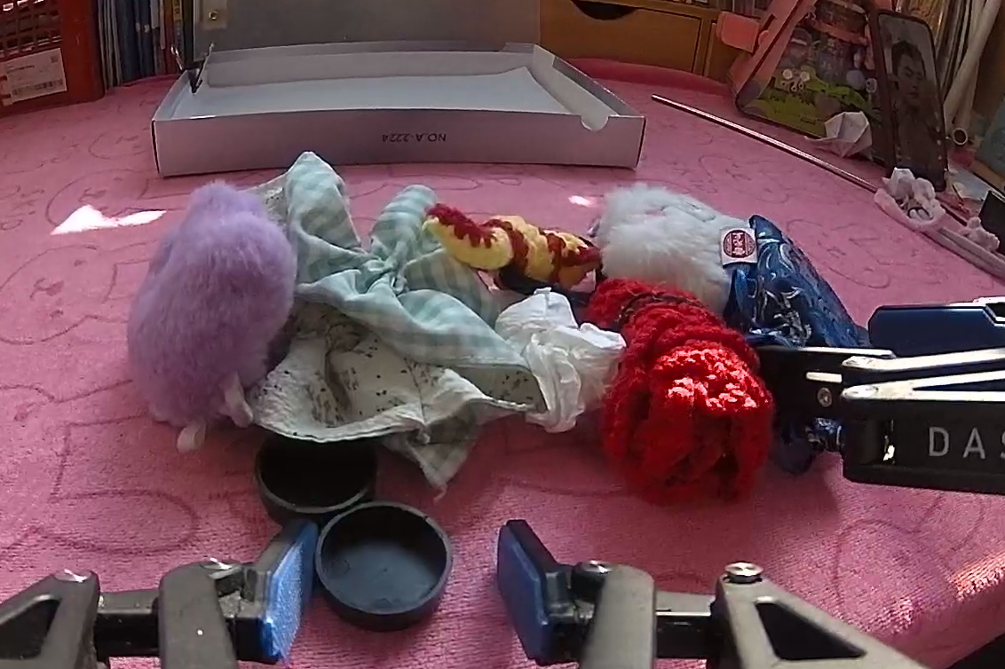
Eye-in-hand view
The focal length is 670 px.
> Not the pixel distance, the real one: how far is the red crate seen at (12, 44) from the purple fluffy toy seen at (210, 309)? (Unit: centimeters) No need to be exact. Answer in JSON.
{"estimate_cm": 53}
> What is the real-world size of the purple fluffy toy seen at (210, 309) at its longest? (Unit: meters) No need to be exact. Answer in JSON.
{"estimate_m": 0.07}
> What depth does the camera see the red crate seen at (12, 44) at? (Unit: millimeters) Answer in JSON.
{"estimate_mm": 482}
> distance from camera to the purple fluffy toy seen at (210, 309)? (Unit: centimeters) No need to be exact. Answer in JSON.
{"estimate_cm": 17}
